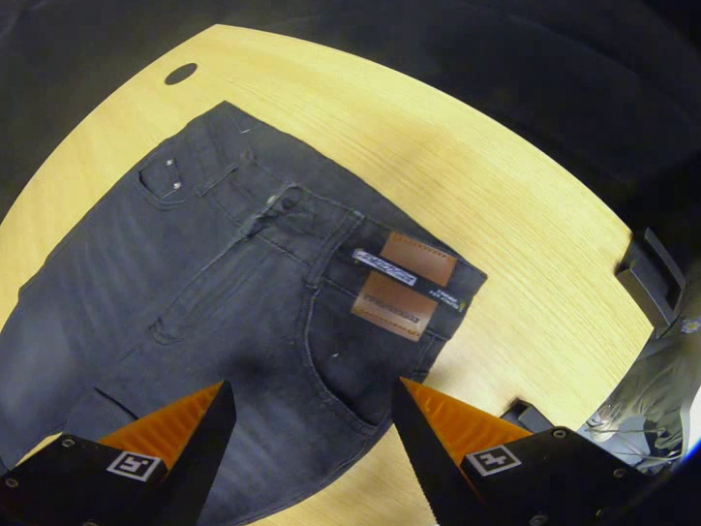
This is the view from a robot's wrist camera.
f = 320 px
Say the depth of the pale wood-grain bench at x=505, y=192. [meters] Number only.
0.230

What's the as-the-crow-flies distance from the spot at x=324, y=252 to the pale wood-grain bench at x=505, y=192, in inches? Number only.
6.4

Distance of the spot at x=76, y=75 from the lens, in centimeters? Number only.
24.9

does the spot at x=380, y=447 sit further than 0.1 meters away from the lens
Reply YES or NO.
YES.

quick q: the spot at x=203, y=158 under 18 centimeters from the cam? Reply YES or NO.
NO.

